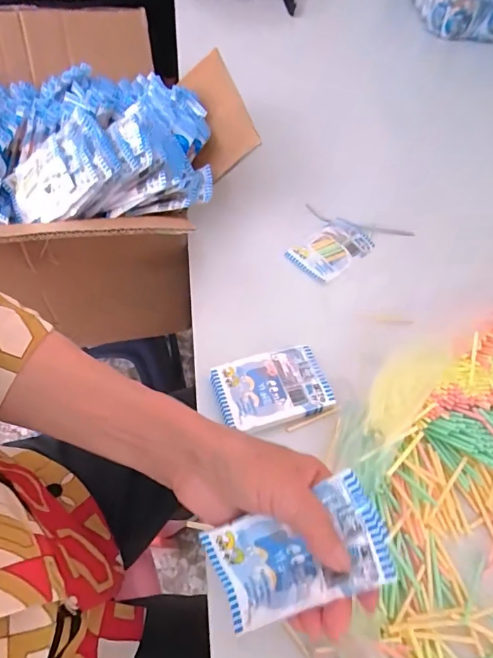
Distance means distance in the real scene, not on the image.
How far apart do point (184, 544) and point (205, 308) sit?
24.78 inches

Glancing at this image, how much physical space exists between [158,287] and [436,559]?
46.0 cm

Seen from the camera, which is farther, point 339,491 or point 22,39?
point 22,39

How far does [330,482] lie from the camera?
0.27 meters

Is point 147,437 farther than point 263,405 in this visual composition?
No

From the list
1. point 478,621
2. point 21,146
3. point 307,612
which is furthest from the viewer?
point 21,146

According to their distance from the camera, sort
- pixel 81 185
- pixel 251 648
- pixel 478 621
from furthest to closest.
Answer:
pixel 81 185
pixel 251 648
pixel 478 621

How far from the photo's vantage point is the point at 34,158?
51.2cm

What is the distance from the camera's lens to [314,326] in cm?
56.9

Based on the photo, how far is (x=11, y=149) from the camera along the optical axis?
54.4cm

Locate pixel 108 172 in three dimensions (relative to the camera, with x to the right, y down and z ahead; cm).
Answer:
(-15.0, -17.0, 48.2)

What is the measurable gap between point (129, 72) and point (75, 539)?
0.72m

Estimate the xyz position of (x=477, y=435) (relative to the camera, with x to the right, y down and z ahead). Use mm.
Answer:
(198, 91, 382)

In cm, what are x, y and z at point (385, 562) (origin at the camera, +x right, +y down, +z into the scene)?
(8.0, 13.4, 25.4)

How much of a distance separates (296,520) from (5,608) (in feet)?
0.52

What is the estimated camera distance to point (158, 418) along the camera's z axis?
0.917 feet

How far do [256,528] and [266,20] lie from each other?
3.991 ft

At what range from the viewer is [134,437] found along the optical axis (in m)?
0.28

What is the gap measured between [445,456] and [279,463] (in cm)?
20.3

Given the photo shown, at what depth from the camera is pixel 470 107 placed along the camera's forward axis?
1.14 meters

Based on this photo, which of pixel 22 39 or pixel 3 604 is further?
pixel 22 39

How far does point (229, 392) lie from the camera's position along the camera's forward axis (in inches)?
16.70

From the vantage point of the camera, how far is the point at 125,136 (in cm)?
50.6
